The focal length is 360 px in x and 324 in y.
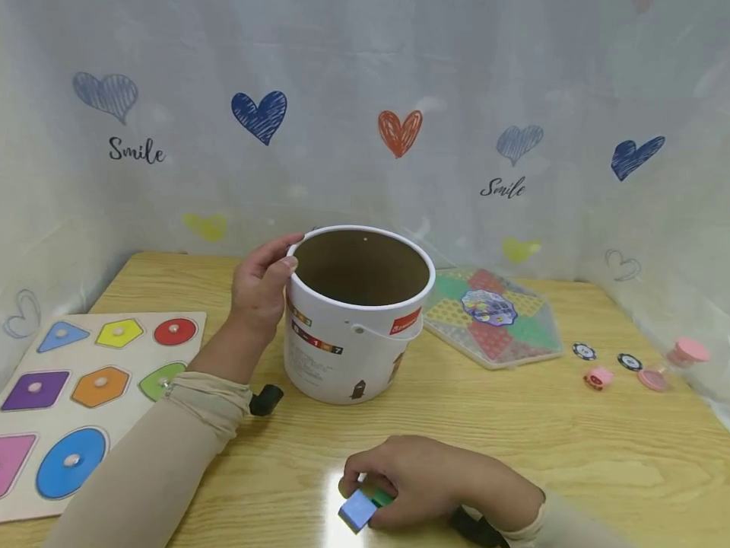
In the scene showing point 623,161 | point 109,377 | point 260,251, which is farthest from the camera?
point 623,161

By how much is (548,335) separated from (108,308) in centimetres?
75.6

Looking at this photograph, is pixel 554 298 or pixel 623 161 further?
pixel 554 298

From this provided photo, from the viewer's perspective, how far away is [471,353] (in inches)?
23.56

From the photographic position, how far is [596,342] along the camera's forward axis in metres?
0.680

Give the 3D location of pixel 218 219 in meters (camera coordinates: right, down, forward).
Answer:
(-0.271, -0.112, 0.657)

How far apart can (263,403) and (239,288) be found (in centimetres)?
15.5

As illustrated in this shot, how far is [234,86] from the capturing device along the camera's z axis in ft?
1.620

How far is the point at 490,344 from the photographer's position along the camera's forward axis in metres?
0.616

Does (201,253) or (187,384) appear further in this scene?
(201,253)

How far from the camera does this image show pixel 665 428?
0.547 m

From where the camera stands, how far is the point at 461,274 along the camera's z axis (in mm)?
760

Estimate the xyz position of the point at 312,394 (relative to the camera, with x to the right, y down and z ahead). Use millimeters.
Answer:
(-73, 186, 499)

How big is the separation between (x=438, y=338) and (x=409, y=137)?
1.198ft

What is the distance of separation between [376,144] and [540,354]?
471mm

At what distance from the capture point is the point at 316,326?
1.312 feet

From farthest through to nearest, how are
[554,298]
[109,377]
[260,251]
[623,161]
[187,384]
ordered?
[554,298] → [623,161] → [109,377] → [260,251] → [187,384]

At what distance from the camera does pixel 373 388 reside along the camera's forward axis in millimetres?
487

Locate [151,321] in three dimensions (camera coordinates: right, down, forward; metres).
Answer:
(-0.336, 0.083, 0.559)

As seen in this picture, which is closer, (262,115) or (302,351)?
(302,351)

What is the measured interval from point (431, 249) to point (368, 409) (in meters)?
0.373

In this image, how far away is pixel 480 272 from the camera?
0.778 m

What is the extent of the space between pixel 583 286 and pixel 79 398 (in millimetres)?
932
